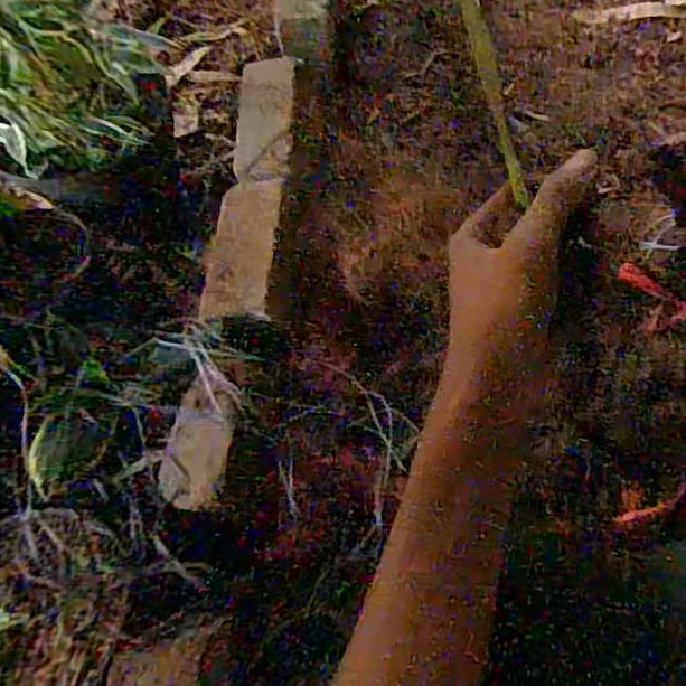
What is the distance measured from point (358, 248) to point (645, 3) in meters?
0.772

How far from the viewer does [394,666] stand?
337 millimetres

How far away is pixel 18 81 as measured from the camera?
0.726 metres

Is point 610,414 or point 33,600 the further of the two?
point 33,600

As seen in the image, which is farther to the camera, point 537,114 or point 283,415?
point 537,114

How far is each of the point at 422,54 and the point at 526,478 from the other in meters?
0.821

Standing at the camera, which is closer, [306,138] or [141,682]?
[141,682]

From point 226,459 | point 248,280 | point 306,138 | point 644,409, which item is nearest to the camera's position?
point 644,409

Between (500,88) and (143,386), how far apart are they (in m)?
0.697

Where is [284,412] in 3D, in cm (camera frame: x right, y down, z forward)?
(-5.2, 6.8, 67.6)

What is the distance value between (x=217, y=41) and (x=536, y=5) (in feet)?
1.841

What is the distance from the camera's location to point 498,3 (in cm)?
103.8

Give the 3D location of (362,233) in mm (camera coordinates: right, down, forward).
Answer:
(30, -136, 761)

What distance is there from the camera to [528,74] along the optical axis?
97.9cm

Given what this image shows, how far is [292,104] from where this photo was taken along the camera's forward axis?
80.7cm

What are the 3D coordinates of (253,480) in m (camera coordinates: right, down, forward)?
(-0.078, 0.131, 0.648)

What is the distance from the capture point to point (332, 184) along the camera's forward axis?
0.775 m

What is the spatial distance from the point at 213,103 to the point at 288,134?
0.302 metres

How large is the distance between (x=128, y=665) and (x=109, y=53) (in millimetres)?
623

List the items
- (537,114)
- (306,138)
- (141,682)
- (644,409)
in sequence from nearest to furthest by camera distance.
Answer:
(644,409) → (141,682) → (306,138) → (537,114)

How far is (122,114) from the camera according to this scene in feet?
2.562

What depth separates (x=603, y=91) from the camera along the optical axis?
37.72 inches

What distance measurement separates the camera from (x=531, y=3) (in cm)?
104.0
